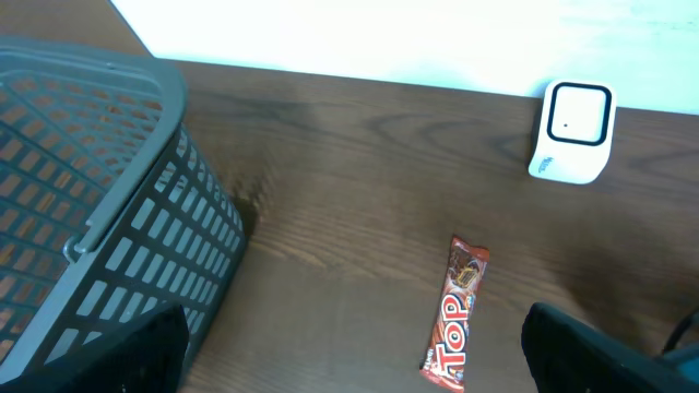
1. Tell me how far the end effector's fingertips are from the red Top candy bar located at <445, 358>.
37.0 cm.
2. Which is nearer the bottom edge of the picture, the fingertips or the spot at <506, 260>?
The fingertips.
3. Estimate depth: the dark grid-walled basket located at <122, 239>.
27.7 cm.
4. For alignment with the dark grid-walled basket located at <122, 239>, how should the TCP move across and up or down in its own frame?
18.0 cm left, then 8.0 cm down.
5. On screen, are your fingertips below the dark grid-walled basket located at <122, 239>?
Yes.
